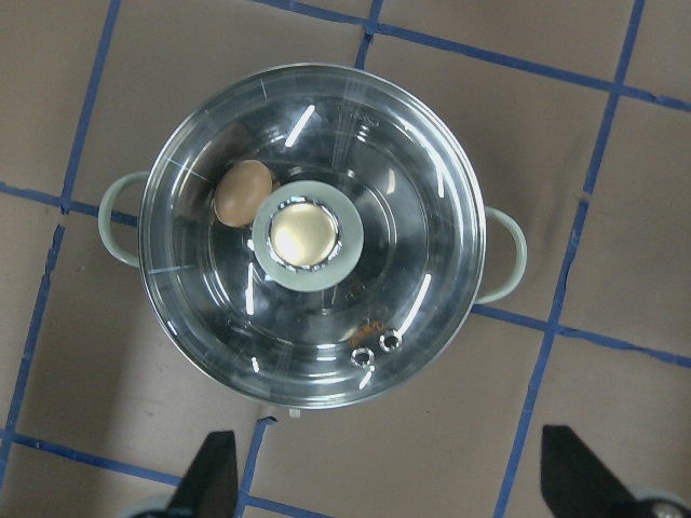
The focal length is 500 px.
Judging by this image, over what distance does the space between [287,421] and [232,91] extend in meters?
0.307

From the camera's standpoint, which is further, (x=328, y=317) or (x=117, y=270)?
(x=117, y=270)

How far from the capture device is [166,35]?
0.477 m

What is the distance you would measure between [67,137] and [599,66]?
514mm

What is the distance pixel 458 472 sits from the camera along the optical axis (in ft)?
1.578

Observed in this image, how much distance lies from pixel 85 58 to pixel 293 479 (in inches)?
17.85

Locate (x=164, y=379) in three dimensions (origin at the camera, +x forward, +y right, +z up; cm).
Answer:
(48.3, -18.2, -12.0)

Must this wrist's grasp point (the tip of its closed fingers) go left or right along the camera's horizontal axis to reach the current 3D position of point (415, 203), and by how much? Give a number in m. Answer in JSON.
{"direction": "right", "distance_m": 0.041}

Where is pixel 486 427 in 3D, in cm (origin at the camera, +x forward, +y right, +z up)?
(48.0, 12.9, -16.6)

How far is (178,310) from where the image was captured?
35.6 centimetres

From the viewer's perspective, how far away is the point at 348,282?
439 millimetres

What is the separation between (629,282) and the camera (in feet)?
1.561

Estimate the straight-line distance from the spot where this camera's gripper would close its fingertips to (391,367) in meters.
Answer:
0.192

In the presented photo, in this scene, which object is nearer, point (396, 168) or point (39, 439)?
point (396, 168)

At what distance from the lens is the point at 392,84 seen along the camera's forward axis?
13.51 inches

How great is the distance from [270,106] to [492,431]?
0.359 meters

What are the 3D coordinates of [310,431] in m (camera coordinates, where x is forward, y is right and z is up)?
(0.483, -0.040, -0.170)

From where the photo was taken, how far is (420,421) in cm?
48.1

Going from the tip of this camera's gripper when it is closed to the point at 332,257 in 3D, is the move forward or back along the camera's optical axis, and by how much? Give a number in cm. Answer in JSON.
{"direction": "forward", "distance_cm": 12.7}

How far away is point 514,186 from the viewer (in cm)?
47.6

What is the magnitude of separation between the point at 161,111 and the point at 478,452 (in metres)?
0.448

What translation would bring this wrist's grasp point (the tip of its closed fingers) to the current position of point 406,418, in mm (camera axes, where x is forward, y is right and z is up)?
(321, 42, -97)

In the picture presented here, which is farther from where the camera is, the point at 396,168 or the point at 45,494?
the point at 45,494

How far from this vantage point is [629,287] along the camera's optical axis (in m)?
0.476

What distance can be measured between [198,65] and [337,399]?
1.116ft
